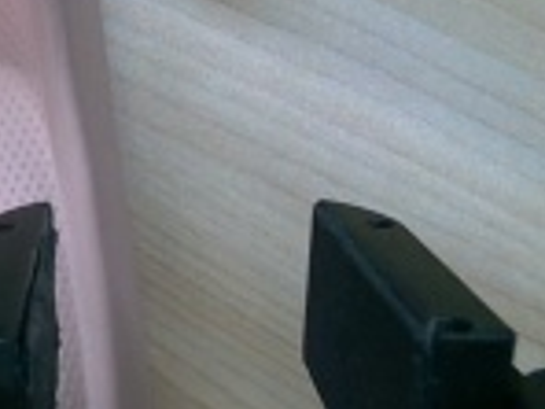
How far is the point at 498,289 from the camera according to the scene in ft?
0.579

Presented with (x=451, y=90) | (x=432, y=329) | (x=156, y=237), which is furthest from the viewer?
(x=451, y=90)

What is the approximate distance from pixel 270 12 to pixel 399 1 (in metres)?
0.029

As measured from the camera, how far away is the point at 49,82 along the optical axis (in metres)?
0.133

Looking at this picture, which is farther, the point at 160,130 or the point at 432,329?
the point at 160,130

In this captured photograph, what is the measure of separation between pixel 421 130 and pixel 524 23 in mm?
35

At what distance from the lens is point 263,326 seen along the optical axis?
164mm

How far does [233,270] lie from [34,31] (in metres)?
0.063

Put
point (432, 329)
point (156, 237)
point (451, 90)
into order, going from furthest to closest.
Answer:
point (451, 90) → point (156, 237) → point (432, 329)

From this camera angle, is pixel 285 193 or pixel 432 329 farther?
pixel 285 193

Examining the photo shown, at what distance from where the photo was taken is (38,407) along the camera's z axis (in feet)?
0.258

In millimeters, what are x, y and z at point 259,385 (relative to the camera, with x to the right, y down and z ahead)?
(-3, 36, 162)

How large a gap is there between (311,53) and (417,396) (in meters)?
0.111

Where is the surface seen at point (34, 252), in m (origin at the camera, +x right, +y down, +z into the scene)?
(-0.027, 0.005, 0.088)

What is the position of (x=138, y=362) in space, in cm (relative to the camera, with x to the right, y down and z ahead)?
(-2.5, 2.9, 14.7)

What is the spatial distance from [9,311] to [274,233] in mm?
97

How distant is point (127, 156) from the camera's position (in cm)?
16.4

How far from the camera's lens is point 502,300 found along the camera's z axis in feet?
0.578

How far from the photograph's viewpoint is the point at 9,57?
0.447 ft

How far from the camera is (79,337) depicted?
0.126 metres

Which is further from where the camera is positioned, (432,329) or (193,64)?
(193,64)

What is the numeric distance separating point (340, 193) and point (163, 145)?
0.125 ft

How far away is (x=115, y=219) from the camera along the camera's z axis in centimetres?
15.0
